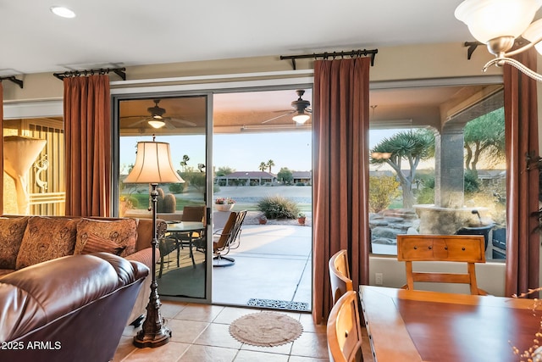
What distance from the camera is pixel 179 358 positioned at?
7.38 feet

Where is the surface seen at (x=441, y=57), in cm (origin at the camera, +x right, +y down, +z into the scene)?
(154, -112, 280)

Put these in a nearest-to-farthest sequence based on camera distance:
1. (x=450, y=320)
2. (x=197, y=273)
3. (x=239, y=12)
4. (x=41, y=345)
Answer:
1. (x=41, y=345)
2. (x=450, y=320)
3. (x=239, y=12)
4. (x=197, y=273)

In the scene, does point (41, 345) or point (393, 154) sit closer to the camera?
point (41, 345)

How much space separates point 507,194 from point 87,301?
3063mm

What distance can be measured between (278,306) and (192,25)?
8.90ft

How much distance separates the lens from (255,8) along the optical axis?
2.25 metres

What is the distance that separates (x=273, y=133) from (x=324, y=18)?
375cm

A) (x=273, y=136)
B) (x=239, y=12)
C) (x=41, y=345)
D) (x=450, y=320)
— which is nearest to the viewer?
(x=41, y=345)

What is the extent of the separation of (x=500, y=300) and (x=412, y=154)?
177cm

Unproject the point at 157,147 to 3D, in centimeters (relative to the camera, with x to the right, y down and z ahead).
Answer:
(-92, -27, 252)

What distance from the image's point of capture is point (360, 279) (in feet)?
9.18

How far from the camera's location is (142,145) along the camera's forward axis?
252cm

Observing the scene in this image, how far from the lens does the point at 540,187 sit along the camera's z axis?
2.52 metres

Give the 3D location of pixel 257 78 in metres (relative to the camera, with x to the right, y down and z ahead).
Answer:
(-0.14, -1.03, 3.14)

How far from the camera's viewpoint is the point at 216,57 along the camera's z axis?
3131 millimetres

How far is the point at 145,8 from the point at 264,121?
11.8 feet

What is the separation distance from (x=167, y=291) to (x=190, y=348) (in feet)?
3.78

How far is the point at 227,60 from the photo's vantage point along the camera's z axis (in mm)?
3164

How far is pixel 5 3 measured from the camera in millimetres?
2168

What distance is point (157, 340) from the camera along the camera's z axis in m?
2.43

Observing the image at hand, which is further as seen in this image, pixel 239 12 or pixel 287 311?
pixel 287 311

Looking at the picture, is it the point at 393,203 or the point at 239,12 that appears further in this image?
the point at 393,203
